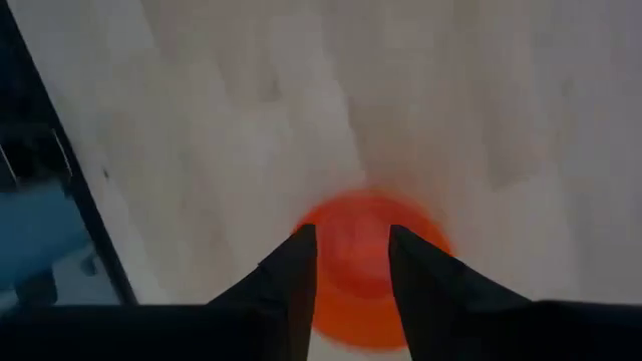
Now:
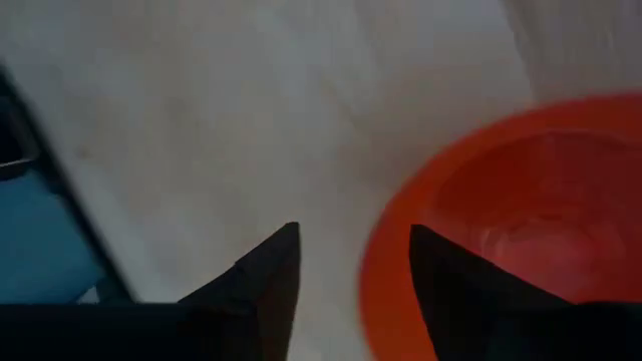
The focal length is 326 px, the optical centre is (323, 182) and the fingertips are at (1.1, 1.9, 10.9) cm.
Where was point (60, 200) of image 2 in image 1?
[80, 204]
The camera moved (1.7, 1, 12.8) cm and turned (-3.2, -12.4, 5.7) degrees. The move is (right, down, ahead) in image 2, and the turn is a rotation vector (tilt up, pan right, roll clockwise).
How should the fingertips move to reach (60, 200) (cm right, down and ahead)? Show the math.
Same point in image 1: (80, 204)
Lens distortion: small
With the camera's turn undone = (80, 204) rotated by (3.2, 12.4, -5.7) degrees = (178, 202)
Disparity in x = 178 − 60 = 118 px
Pixels from centre = 178 − 323 = -145 px
Depth = (focal length × move right − pixels from centre × move ahead) ÷ disparity = (326 × 1.7 − (-145) × 12.8) ÷ 118 = (554.2 − (-1856)) ÷ 118 = 2410.2 ÷ 118 = 20.4 cm
Right of the camera ≈ -16.7 cm
Down from the camera ≈ 1.1 cm
Offset = (right, down, depth) − fingertips = (-16.7, 1.1, 20.4) − (1.1, 1.9, 10.9) = (-17.8, -0.8, 9.5) cm
Between the fingers? no
